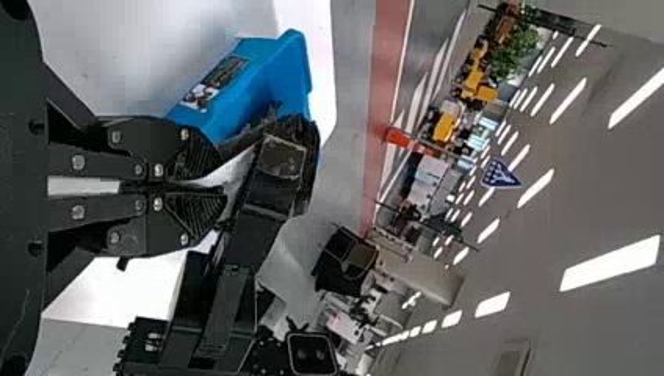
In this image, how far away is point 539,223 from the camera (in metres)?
4.851

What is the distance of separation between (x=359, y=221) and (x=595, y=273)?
3.625 metres

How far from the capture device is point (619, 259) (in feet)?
9.408

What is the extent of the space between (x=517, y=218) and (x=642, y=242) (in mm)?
3105

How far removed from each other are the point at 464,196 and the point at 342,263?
5.907 meters

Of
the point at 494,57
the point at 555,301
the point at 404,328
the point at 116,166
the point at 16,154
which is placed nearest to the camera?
the point at 16,154

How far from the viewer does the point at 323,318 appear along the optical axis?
5.933 meters

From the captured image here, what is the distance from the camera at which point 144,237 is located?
141 millimetres

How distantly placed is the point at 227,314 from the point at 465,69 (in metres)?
10.090

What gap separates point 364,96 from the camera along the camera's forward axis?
347.3 cm

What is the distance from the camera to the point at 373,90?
3.630 meters

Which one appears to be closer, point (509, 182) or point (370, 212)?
point (509, 182)

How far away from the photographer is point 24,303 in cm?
9.2

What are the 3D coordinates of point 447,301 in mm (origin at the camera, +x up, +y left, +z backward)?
(-2258, -2251, -6631)

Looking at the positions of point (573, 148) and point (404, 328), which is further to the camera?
point (404, 328)

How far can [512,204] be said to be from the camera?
624.2cm

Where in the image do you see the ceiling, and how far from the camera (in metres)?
(602, 204), 3.586 metres

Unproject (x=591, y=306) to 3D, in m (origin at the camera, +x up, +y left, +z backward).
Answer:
(-1.040, -2.248, -2.915)
